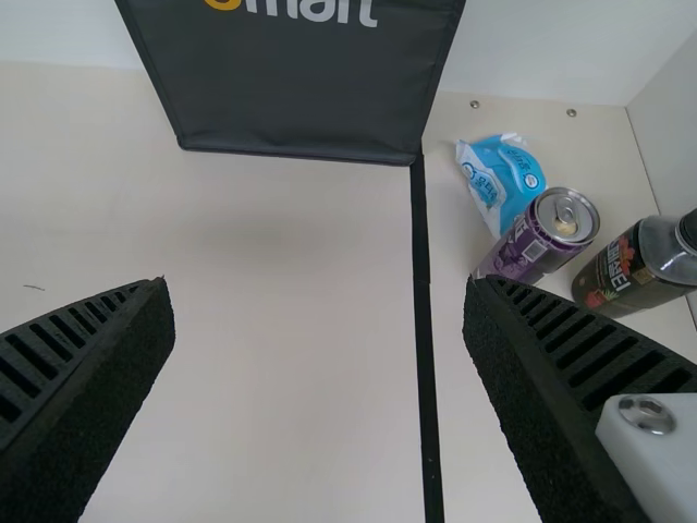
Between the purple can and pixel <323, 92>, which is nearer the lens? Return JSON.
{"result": "purple can"}
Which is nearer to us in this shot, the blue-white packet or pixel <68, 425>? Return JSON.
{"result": "pixel <68, 425>"}
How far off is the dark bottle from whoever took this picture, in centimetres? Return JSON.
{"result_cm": 37.0}
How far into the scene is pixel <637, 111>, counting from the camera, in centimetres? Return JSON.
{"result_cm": 58.4}
